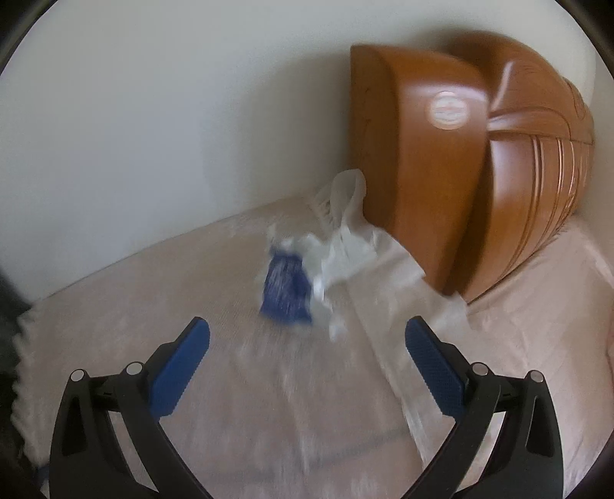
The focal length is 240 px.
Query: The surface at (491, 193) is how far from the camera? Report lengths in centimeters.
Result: 21.2 centimeters or so.
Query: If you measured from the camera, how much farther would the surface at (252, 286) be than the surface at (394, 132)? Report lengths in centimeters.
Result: The surface at (252, 286) is 6.7 centimeters farther back.
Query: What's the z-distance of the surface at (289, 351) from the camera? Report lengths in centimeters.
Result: Roughly 18.2 centimeters.
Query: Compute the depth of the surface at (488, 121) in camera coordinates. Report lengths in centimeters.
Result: 16.3 centimeters.
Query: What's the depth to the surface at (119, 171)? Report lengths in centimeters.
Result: The camera is 19.2 centimeters from the surface at (119, 171).
